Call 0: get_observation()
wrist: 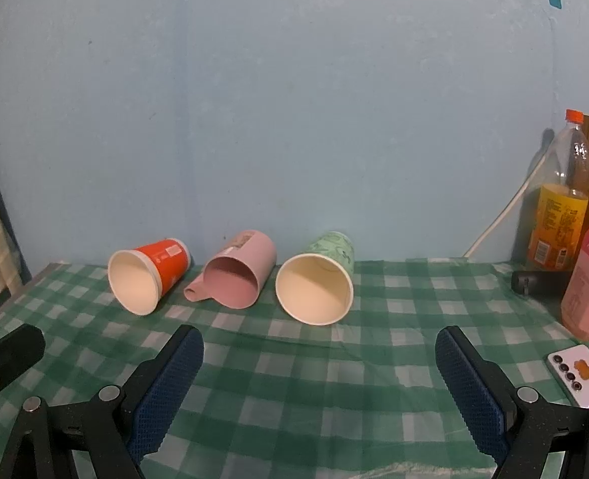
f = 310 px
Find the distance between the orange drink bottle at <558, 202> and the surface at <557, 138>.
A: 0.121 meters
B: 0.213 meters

A

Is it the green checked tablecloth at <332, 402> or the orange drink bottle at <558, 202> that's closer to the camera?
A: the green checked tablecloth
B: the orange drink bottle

A

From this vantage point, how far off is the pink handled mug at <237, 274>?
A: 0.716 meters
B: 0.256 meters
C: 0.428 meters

C

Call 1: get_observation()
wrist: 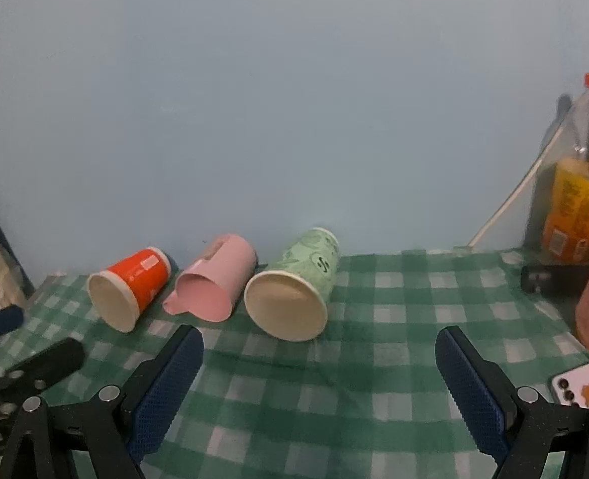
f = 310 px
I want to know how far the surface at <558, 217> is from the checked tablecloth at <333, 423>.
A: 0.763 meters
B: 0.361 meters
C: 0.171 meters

B

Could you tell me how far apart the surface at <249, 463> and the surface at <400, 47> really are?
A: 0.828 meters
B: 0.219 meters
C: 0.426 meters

C

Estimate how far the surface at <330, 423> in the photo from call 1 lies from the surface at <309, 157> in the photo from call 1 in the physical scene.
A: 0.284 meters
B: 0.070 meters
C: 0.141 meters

A

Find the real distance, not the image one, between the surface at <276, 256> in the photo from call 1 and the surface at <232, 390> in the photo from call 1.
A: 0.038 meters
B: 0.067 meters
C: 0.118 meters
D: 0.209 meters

D

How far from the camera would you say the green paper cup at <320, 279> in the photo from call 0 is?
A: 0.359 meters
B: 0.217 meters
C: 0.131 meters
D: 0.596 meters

A

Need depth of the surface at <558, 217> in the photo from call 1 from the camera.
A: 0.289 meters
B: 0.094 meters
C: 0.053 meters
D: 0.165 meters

A

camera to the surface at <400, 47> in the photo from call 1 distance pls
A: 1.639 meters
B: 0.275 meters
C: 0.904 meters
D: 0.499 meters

B

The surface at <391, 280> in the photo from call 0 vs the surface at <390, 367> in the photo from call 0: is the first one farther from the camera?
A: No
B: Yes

B

